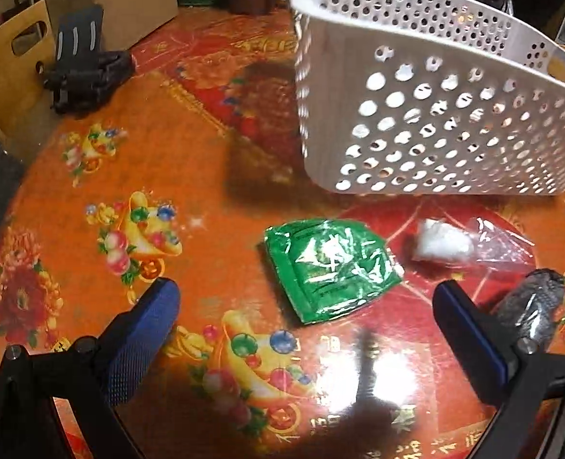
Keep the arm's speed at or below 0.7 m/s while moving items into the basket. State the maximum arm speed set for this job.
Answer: The maximum arm speed is 0.7 m/s.
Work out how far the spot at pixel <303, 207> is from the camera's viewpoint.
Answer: About 19.6 cm from the camera.
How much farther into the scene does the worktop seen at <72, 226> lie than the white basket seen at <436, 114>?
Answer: Roughly 5.6 cm.
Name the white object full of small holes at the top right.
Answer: A plastic basket
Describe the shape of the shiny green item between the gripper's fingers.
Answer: It is a flattish, roughly four-sided packet with rounded, crinkled edges.
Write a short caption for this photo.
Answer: A gripper reaches toward small wrapped items beside a basket on a colourful patterned tabletop.
